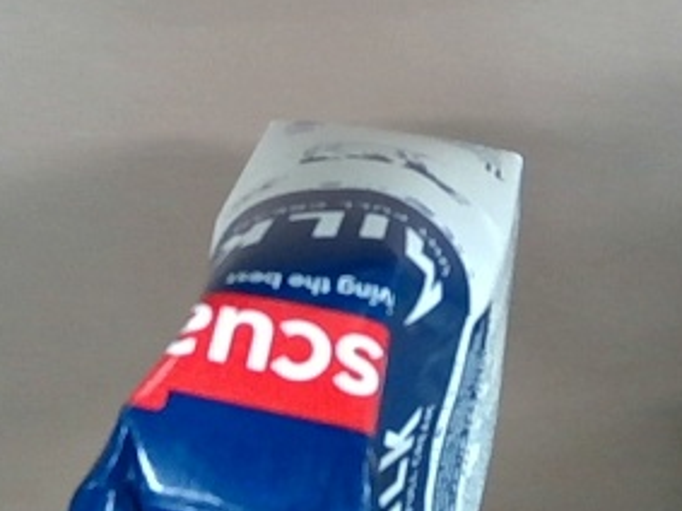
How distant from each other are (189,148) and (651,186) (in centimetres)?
18.7

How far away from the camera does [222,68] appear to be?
360 millimetres

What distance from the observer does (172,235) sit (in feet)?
1.22

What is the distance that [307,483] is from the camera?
4.69 inches

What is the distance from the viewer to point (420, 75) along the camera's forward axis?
364 mm

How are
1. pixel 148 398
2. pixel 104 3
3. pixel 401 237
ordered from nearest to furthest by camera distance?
pixel 148 398 < pixel 401 237 < pixel 104 3

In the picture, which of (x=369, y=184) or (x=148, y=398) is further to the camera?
(x=369, y=184)

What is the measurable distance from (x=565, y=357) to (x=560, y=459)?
0.143ft

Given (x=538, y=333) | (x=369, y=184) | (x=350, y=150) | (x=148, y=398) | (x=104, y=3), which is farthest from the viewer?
(x=538, y=333)

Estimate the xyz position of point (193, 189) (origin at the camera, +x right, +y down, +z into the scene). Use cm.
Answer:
(-5.8, -2.7, 36.8)

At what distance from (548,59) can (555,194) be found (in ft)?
0.18

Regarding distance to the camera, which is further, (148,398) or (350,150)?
(350,150)

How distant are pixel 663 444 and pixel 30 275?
27.0 cm

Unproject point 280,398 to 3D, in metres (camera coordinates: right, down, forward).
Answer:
(-0.008, 0.019, 0.124)

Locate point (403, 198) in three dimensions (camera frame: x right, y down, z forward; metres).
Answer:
(0.012, -0.011, 0.179)

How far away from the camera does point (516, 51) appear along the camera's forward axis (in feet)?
1.20

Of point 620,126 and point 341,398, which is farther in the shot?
point 620,126

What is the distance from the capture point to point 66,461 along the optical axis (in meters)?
0.39

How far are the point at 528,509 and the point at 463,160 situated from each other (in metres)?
0.23

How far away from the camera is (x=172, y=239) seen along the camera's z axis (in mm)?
371

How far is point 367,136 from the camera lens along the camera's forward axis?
21.9 cm

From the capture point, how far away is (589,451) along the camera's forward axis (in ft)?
1.31

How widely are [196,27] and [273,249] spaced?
0.23m
